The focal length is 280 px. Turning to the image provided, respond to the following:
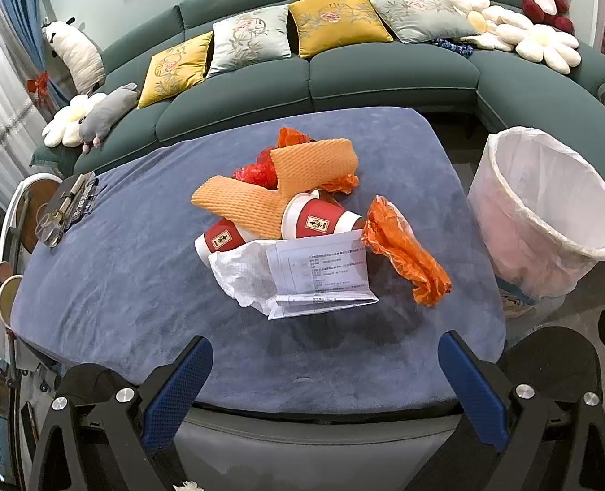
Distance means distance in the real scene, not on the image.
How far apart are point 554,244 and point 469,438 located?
21.9 centimetres

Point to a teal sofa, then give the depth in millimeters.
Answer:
(389, 75), 859 millimeters

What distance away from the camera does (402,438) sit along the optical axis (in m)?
0.206

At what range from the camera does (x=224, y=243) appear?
354 mm

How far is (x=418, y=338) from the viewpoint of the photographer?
0.895 ft

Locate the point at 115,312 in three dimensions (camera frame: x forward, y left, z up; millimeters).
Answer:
(389, 327, -111)

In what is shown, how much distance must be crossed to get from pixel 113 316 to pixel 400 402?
0.456 metres

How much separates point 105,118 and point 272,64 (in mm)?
933

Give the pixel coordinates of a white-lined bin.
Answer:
(542, 214)

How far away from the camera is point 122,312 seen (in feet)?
1.265

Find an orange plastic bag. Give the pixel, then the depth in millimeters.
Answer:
(405, 250), 258 millimeters

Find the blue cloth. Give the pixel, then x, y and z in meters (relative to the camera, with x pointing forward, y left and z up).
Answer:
[143, 286], at (0.407, 0.270, -0.066)

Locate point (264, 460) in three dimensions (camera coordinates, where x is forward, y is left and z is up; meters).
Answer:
(0.214, 0.043, -0.216)

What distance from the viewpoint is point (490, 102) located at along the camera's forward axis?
2.396 ft

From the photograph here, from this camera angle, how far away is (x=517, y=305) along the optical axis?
0.337 meters

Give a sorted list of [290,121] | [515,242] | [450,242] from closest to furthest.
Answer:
[515,242], [450,242], [290,121]

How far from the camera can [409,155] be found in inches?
17.59

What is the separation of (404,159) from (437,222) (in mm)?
149

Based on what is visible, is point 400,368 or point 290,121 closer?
point 400,368

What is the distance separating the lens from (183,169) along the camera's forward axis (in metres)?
0.585

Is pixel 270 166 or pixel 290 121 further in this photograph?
pixel 290 121
